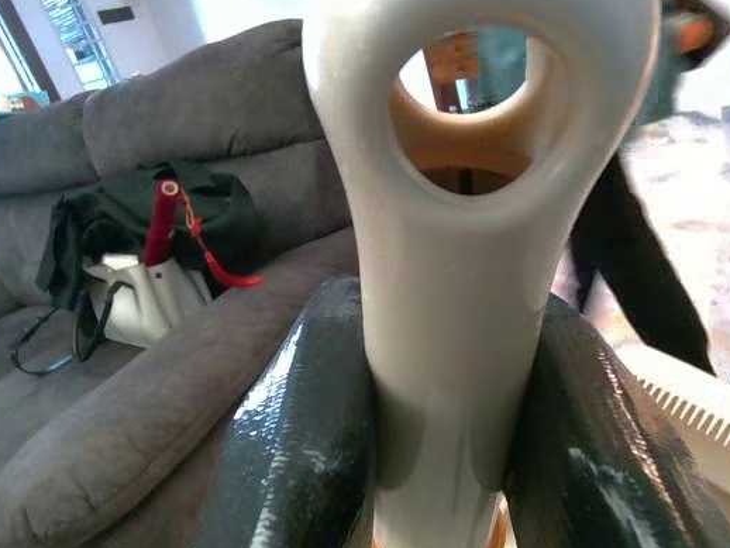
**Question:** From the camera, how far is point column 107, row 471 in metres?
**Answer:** 0.665 metres.

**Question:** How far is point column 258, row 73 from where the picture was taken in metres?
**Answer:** 0.984 metres.

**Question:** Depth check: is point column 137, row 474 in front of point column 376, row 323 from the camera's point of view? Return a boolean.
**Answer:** False

